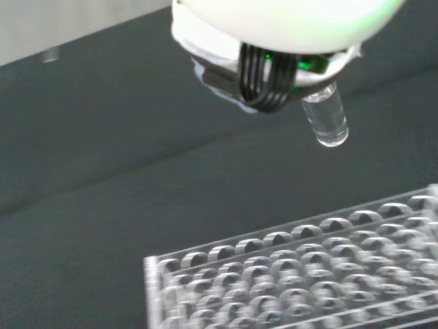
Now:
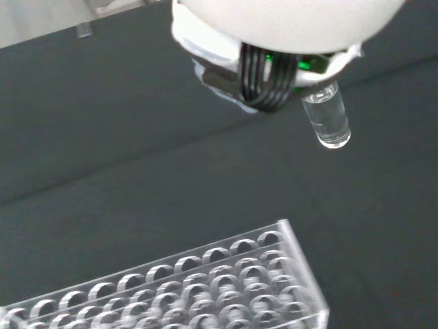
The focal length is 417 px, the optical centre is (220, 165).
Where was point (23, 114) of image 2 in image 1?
[147, 87]
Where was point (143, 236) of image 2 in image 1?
[273, 203]
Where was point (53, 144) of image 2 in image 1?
[178, 116]
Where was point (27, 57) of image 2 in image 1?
[145, 34]
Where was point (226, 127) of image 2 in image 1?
[352, 97]
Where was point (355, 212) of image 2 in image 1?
out of view
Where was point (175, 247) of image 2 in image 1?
[308, 215]
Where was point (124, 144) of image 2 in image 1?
[247, 116]
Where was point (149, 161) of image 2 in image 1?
[273, 131]
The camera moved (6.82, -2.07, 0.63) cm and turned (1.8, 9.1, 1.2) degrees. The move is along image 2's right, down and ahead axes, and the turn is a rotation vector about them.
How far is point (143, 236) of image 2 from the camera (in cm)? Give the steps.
Match in image 1: (273, 203)
Lens distortion: small
Without the rotation = (273, 203) rotated by (-1.8, -9.1, -1.2) degrees = (207, 216)
Parallax in x = 207 − 143 = 64 px
Pixels from centre = 207 − 220 = -13 px
Depth = (focal length × move right − pixels from centre × move ahead) / parallax = (417 × 6.82 − (-13) × 0.63) / 64 = (2843.94 − (-8.19)) / 64 = 2852.13 / 64 = 44.6 cm
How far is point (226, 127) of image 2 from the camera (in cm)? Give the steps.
Match in image 1: (352, 97)
Lens distortion: small
Without the rotation = (352, 97) rotated by (-1.8, -9.1, -1.2) degrees = (280, 111)
Parallax in x = 280 − 226 = 54 px
Pixels from centre = 280 − 220 = 60 px
Depth = (focal length × move right − pixels from centre × move ahead) / parallax = (417 × 6.82 − 60 × 0.63) / 54 = (2843.94 − 37.8) / 54 = 2806.14 / 54 = 52.0 cm
